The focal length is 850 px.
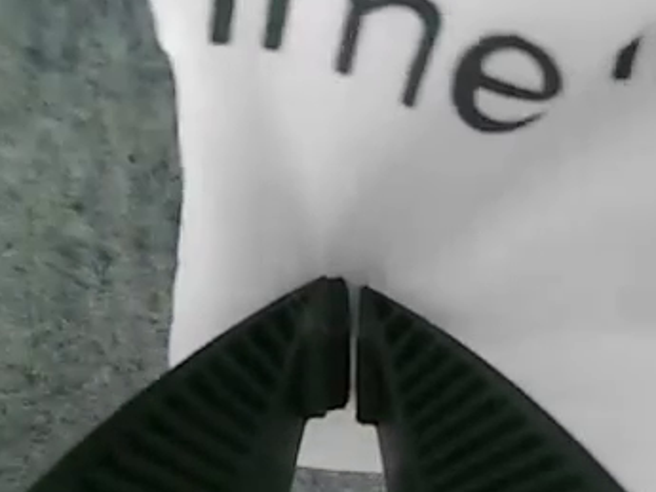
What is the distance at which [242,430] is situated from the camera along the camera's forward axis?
10.3 cm

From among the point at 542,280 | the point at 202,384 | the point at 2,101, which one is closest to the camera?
the point at 202,384

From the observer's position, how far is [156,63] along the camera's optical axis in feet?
0.477

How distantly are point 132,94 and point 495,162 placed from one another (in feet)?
0.214

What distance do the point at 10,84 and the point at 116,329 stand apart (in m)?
0.059

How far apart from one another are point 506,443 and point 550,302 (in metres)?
0.043

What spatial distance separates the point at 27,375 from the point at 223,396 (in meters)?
0.114

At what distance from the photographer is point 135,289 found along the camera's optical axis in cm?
18.2

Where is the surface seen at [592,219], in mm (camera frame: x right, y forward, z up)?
(40, 127, 4)

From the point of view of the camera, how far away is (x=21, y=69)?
15.3cm

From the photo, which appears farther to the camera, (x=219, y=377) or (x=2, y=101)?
(x=2, y=101)

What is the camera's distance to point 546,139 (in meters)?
0.122

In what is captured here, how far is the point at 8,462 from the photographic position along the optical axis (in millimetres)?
229

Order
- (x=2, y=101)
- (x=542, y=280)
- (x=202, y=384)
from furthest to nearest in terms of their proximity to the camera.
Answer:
1. (x=2, y=101)
2. (x=542, y=280)
3. (x=202, y=384)

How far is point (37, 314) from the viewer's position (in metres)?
0.193

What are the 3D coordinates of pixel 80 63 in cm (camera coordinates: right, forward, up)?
(-4.2, 14.9, 3.1)

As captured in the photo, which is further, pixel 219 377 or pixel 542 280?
pixel 542 280

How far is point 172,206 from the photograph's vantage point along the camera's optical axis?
0.541 ft

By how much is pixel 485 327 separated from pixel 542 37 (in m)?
0.050

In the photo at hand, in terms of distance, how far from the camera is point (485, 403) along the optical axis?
0.104 meters

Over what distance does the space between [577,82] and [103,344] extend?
0.123 metres

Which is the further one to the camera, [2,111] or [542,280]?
[2,111]

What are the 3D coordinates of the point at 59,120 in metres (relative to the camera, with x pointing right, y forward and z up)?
(-0.048, 0.158, 0.023)
